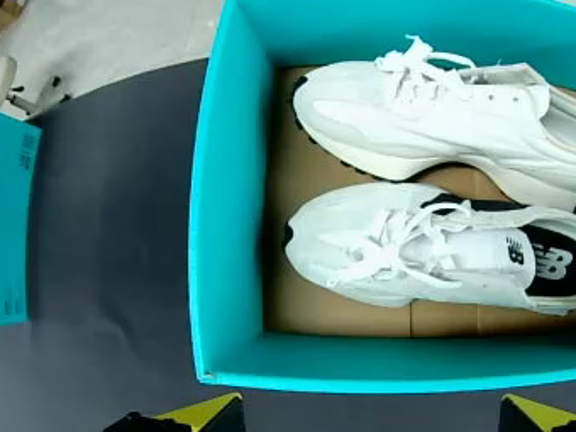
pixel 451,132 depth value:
0.24 meters
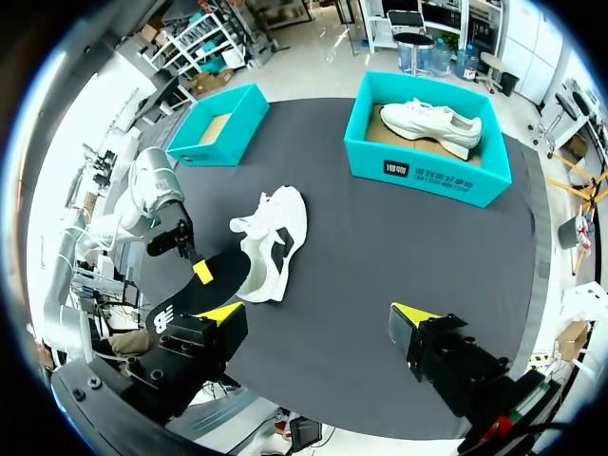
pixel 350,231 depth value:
0.46 meters
